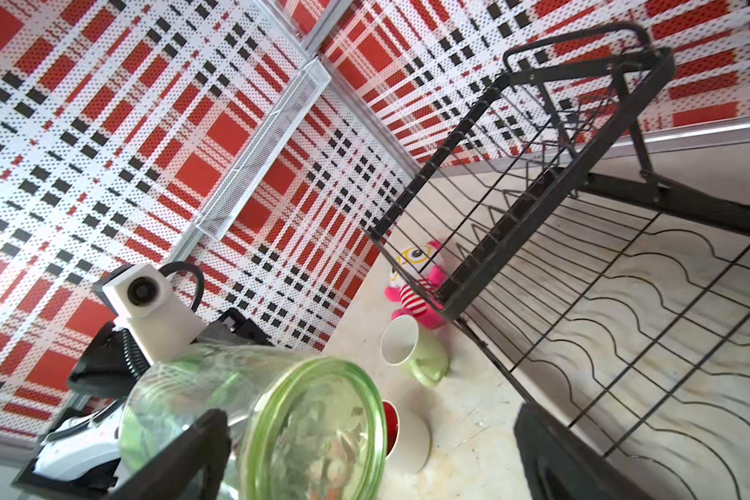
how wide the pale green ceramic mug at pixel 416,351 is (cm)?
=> 7.0 centimeters
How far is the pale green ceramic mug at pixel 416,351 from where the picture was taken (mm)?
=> 461 millimeters
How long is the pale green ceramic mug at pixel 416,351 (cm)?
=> 11.9 centimeters
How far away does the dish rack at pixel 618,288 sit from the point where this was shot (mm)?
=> 383 millimeters
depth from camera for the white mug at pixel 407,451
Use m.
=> 0.433 meters
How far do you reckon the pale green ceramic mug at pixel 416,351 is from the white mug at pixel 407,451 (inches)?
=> 5.2 inches
